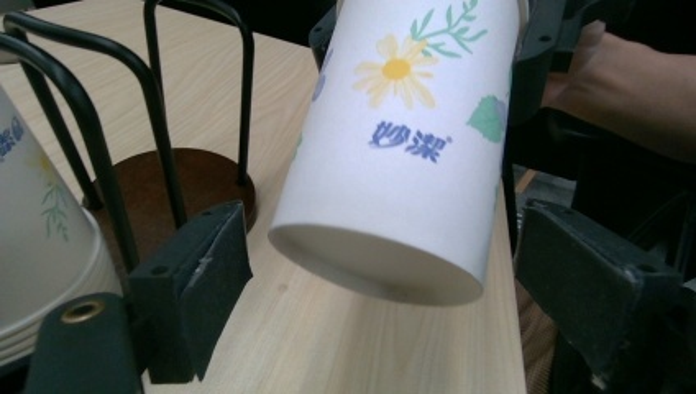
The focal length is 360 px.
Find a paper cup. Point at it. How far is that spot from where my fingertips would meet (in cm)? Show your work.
Where the fingertips would meet: pixel (378, 220), depth ≈ 11.4 cm
Paper cup: pixel (383, 220), depth ≈ 7.3 cm
Forward = object depth - fingertip depth = 7.3 - 11.4 = -4.1 cm
Right of the fingertips ≈ -0.2 cm
Down from the fingertips ≈ -0.3 cm
Straight-line distance = sqrt(forward^2 + right^2 + down^2) = sqrt((-4.1)^2 + (-0.2)^2 + (-0.3)^2) = 4.1 cm
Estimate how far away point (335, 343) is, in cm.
19.8
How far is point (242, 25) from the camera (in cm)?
19.6
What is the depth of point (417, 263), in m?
0.08
